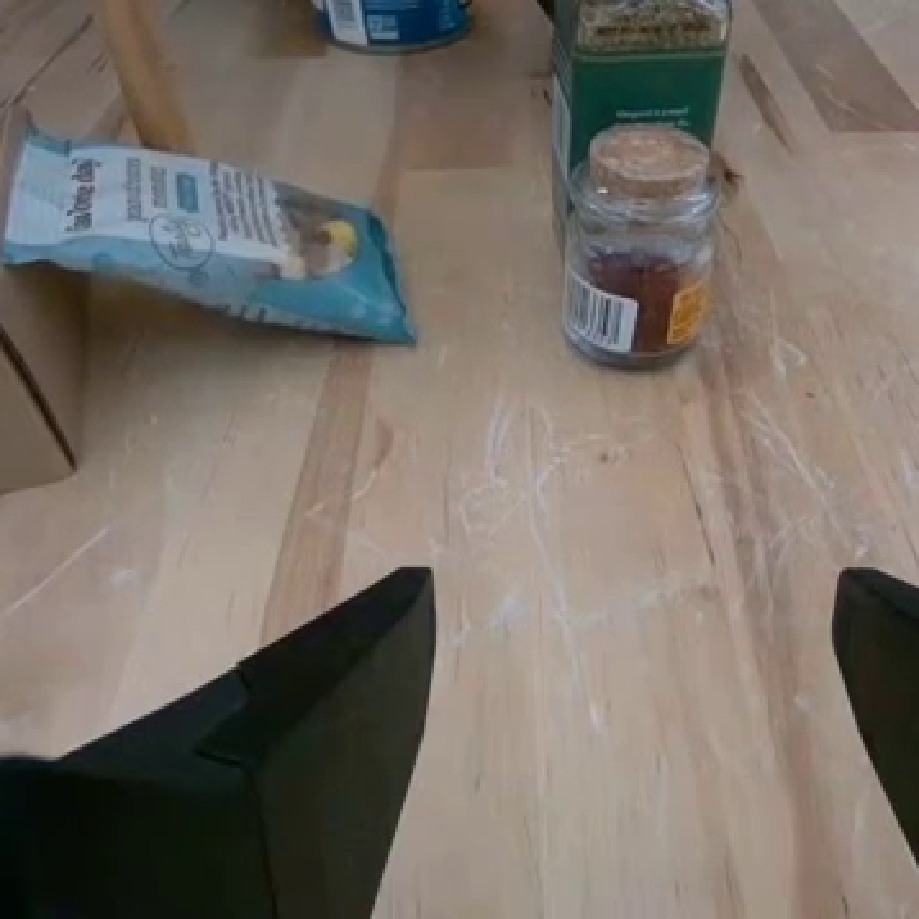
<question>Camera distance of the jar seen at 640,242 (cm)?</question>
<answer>21.3 cm.</answer>
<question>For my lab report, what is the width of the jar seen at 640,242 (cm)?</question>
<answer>3.9 cm.</answer>
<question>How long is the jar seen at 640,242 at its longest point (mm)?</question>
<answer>64 mm.</answer>
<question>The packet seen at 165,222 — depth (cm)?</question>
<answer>21.5 cm.</answer>
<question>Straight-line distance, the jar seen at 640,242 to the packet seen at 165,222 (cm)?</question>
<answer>12.3 cm.</answer>
